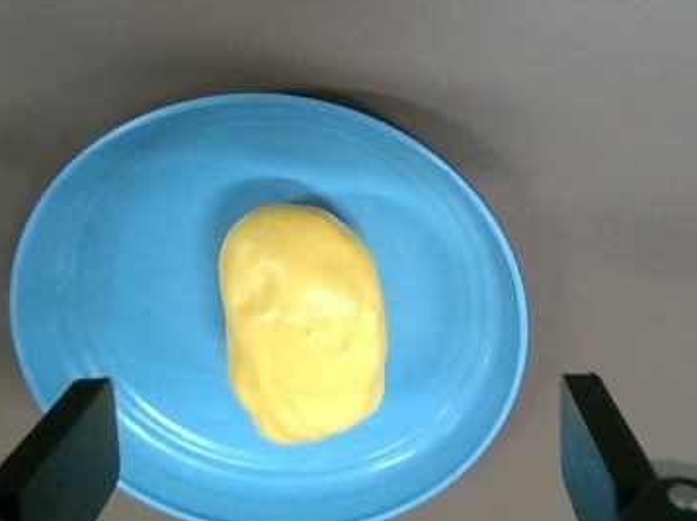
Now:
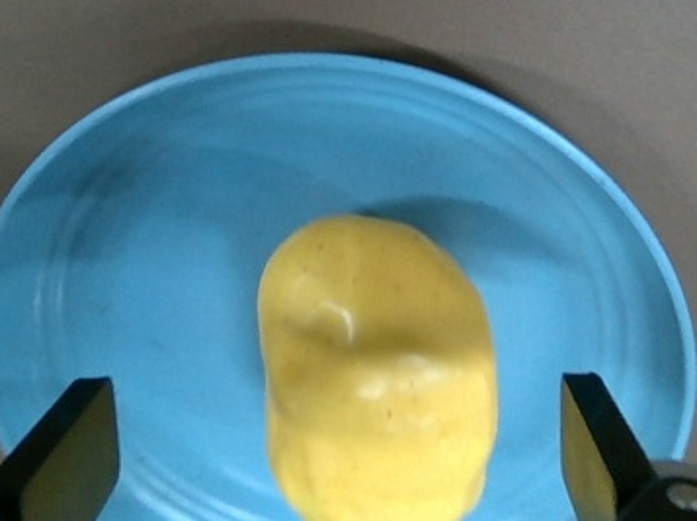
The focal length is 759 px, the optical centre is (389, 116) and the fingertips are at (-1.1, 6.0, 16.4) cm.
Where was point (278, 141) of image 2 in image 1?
[231, 153]
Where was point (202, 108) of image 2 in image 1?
[177, 132]
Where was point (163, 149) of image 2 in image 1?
[149, 161]
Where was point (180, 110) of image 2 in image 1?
[162, 133]
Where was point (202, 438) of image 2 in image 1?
[180, 383]
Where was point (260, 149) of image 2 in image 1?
[219, 158]
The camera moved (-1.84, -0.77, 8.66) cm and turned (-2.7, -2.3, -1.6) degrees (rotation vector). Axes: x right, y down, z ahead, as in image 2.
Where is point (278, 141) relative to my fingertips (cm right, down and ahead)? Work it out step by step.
Same point in image 1: (231, 153)
Lens distortion: small
Corrected for the turn = (231, 153) rotated by (2.7, 2.3, 1.6) degrees = (262, 113)
Parallax in y = 113 − 141 = -28 px
Pixels from centre = 113 − 116 = -3 px
Depth = (focal length × move down − pixels from centre × move ahead) / parallax = (759 × (-0.77) − (-3) × 8.66) / (-28) = (-584.43 − (-25.98)) / (-28) = -558.45 / (-28) = 19.9 cm
Right of the camera = (x − centre x) × depth / focal length = (278 − 389) × 19.9 / 759 = -2.9 cm
Down from the camera = (y − centre y) × depth / focal length = (141 − 116) × 19.9 / 759 = 0.7 cm
Offset = (right, down, depth) − fingertips = (-2.9, 0.7, 19.9) − (-1.1, 6.0, 16.4) = (-1.8, -5.3, 3.5) cm
Is that point where the fingertips would close? no
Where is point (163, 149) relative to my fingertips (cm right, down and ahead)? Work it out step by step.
Same point in image 1: (149, 161)
Lens distortion: small
Corrected for the turn = (149, 161) rotated by (2.7, 2.3, 1.6) degrees = (182, 119)
Parallax in y = 119 − 149 = -30 px
Pixels from centre = 119 − 116 = 3 px
Depth = (focal length × move down − pixels from centre × move ahead) / parallax = (759 × (-0.77) − 3 × 8.66) / (-30) = (-584.43 − 25.98) / (-30) = -610.41 / (-30) = 20.3 cm
Right of the camera = (x − centre x) × depth / focal length = (163 − 389) × 20.3 / 759 = -6.0 cm
Down from the camera = (y − centre y) × depth / focal length = (149 − 116) × 20.3 / 759 = 0.9 cm
Offset = (right, down, depth) − fingertips = (-6.0, 0.9, 20.3) − (-1.1, 6.0, 16.4) = (-4.9, -5.1, 3.9) cm
Is that point where the fingertips would close? no
